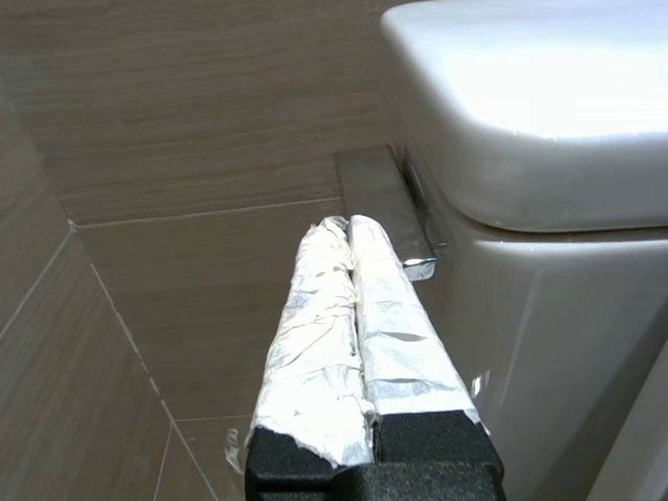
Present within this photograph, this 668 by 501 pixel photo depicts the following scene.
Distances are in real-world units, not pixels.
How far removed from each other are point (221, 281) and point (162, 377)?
0.171 metres

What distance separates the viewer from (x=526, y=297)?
138 millimetres

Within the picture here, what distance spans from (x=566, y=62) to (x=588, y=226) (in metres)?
0.058

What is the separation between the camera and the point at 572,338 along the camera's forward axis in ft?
0.467

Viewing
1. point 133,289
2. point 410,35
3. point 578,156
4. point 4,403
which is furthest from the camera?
point 133,289

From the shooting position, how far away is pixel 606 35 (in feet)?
0.551

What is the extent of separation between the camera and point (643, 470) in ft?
0.412

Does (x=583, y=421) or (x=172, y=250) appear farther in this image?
(x=172, y=250)

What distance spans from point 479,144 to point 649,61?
64 millimetres

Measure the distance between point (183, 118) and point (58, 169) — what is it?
0.118m

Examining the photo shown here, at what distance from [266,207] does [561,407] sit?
30.1 centimetres

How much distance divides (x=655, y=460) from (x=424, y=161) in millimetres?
104

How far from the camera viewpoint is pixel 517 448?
0.173 m

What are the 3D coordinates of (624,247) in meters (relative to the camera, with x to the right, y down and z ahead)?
(0.074, -0.001, 0.125)

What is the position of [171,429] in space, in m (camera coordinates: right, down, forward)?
(-0.208, 0.228, 0.579)

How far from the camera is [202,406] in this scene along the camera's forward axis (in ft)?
1.890

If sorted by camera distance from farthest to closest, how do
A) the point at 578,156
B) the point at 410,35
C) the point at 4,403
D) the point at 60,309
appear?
the point at 60,309, the point at 4,403, the point at 410,35, the point at 578,156

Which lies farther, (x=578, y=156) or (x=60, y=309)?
(x=60, y=309)

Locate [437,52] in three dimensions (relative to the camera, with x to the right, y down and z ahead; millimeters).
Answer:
(37, -71, 173)

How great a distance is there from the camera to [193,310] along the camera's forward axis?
1.576ft

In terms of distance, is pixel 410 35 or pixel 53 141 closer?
pixel 410 35

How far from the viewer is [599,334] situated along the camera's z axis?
0.462 feet

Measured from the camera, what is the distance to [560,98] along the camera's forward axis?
127 millimetres
